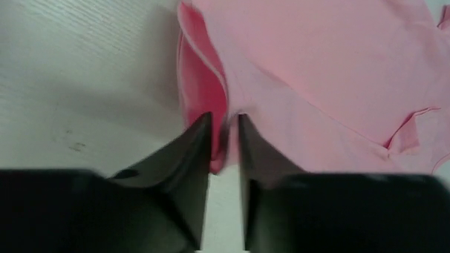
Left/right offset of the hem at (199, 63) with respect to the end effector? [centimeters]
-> 2.0 centimeters left
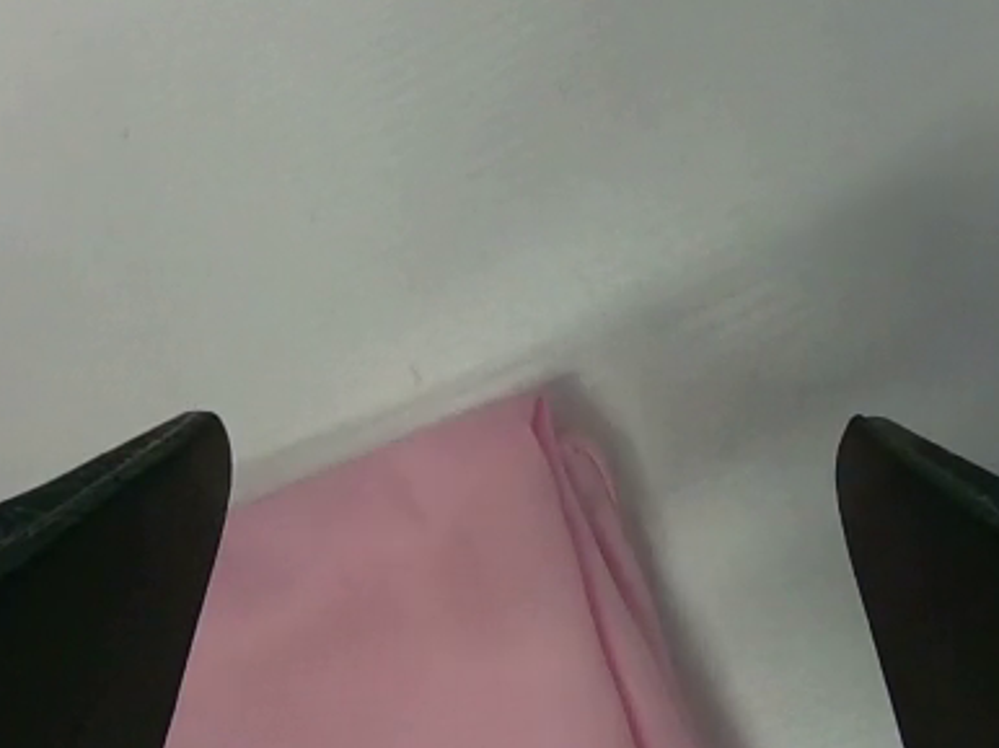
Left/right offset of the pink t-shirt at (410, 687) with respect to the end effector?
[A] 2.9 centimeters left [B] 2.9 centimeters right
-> A
